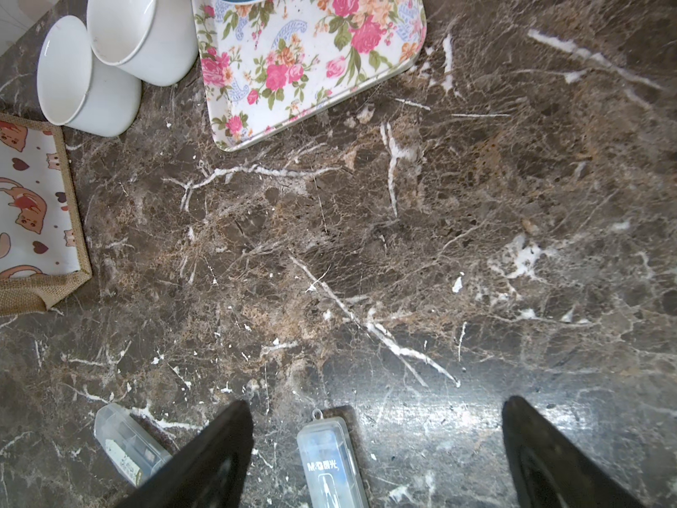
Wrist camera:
Quick sanity check: is the plate at (290,57) closer than 53 cm to the end effector tips?
Yes
